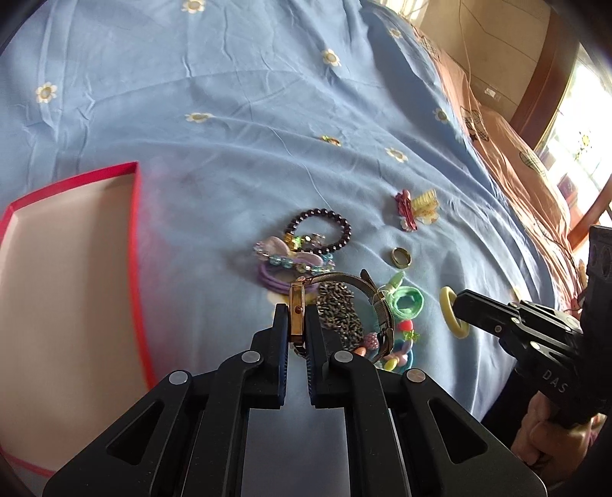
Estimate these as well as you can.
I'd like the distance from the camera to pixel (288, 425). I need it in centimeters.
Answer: 11.5cm.
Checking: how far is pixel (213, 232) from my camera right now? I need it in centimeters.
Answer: 19.9cm.
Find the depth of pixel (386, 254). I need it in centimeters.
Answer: 22.1cm.
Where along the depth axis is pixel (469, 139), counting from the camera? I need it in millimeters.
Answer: 659mm.
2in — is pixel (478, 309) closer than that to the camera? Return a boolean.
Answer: False
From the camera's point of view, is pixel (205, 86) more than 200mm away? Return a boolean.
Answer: True
